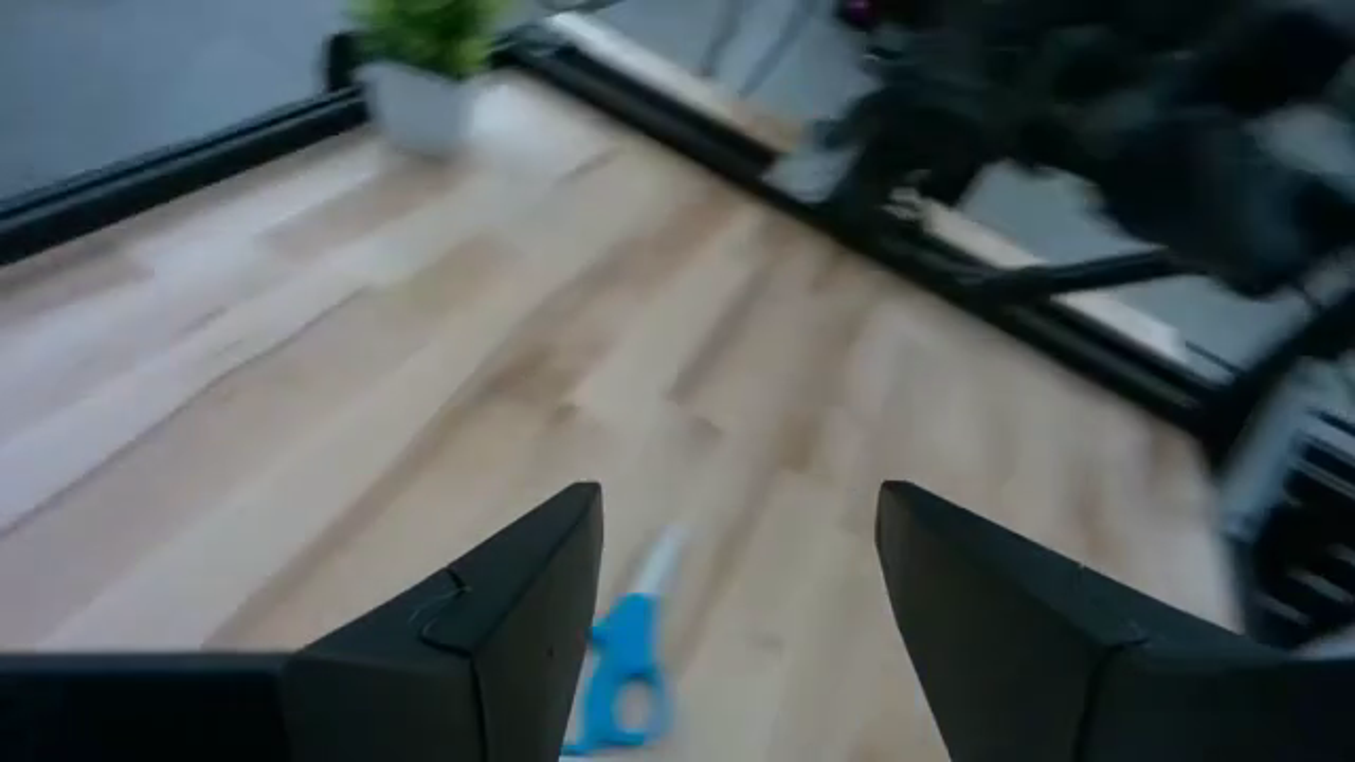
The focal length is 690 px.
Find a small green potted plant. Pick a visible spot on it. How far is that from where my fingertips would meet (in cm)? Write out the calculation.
Where the fingertips would meet: pixel (746, 506), depth ≈ 11.0 cm
Small green potted plant: pixel (426, 39), depth ≈ 46.2 cm
Forward = object depth - fingertip depth = 46.2 - 11.0 = 35.2 cm
Right of the fingertips ≈ -18.4 cm
Down from the fingertips ≈ -25.5 cm
Straight-line distance = √(forward² + right² + down²) = √(35.2² + (-18.4)² + (-25.5)²) = 47.2 cm
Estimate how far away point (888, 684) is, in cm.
34.9
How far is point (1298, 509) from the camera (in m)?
0.58
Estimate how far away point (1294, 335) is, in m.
0.52
